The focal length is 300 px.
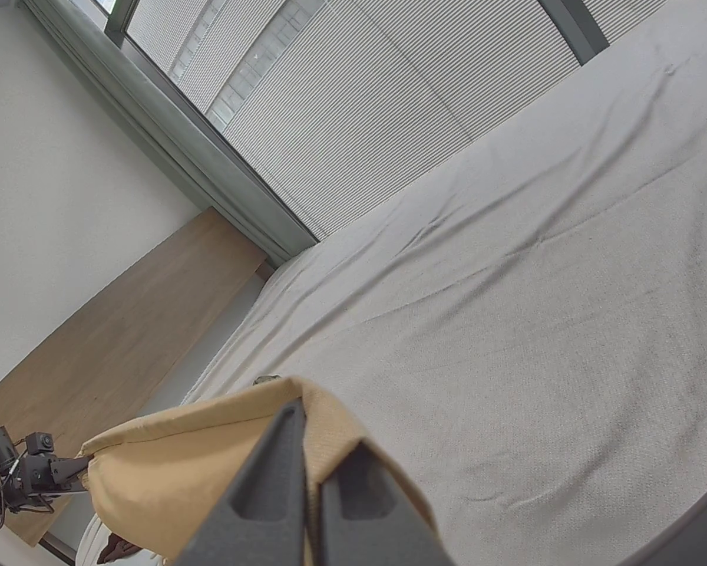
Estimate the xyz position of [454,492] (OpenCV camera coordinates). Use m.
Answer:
(0.094, 0.187, 0.246)

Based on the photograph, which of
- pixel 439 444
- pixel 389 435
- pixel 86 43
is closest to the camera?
pixel 439 444

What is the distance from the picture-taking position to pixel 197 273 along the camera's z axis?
119.4 cm

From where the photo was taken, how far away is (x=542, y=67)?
2.645 feet

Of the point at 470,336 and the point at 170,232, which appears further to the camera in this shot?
the point at 170,232

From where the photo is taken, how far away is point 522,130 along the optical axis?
2.239 ft

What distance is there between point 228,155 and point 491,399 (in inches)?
54.93

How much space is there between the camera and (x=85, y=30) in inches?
31.75

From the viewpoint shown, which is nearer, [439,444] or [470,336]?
[439,444]

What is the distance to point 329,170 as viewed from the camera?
125.0 centimetres

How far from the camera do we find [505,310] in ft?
1.19

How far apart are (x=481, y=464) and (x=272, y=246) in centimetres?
133.4

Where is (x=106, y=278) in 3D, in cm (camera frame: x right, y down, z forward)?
(-94.6, 1.0, 95.5)

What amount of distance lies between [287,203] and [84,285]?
0.96 m

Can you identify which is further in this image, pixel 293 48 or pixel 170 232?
pixel 170 232

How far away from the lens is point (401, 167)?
3.806 feet

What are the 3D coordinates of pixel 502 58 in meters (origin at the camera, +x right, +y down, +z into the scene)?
(0.538, -0.731, 0.828)

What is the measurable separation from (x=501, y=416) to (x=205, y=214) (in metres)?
1.44

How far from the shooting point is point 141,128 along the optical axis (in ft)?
3.72

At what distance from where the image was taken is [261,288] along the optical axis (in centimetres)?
149.8

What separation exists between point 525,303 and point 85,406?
1.15 meters

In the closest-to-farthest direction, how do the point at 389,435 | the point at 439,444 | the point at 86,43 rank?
the point at 439,444 → the point at 389,435 → the point at 86,43

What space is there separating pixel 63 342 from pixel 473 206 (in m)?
1.24
